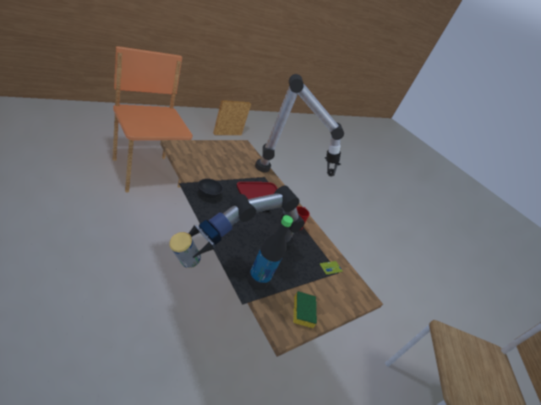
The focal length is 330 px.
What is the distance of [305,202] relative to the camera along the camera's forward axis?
2948 millimetres

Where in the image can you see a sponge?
[305,310]

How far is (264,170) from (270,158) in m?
0.072

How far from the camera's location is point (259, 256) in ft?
3.460

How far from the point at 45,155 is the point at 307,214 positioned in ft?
6.597

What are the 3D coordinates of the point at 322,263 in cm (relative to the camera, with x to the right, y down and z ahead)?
(20.8, 24.5, 132.4)

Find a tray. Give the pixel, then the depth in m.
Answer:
(256, 189), 1.559 m

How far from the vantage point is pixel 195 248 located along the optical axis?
1.003m

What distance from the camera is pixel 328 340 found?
6.376 feet

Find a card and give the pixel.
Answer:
(330, 267)

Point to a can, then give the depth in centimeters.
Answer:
(184, 250), 94.9 centimeters

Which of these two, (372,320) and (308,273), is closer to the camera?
(308,273)

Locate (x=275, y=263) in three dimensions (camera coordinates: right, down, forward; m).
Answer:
(0.015, 0.194, 1.046)

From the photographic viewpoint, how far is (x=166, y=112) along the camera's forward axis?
2.420 meters

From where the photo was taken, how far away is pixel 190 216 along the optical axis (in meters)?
2.351

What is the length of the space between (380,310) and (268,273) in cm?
149.4

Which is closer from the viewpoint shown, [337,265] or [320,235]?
[337,265]

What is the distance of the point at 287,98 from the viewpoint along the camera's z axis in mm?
1476

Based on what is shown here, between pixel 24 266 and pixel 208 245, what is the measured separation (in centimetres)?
128.8

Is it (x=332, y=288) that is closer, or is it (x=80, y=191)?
(x=332, y=288)

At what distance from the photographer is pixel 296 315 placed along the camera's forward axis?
1069mm
